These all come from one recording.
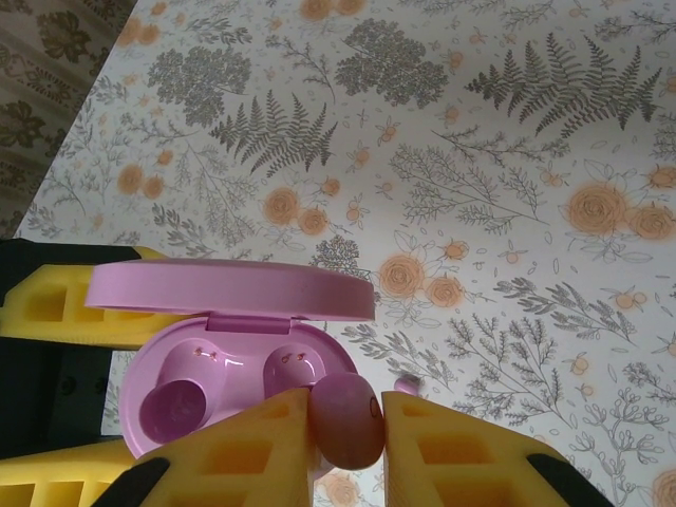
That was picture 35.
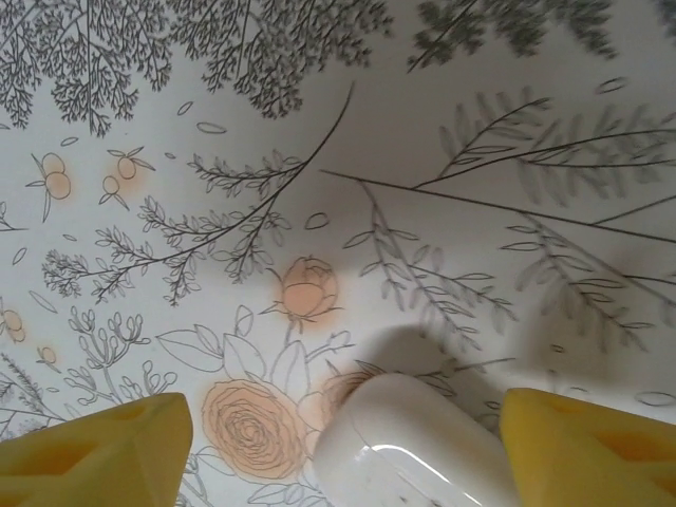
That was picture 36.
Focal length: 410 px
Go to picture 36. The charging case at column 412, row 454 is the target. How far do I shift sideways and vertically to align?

1.6 cm to the right; 1.3 cm down

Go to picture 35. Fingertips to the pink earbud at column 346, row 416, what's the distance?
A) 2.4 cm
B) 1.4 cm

B)

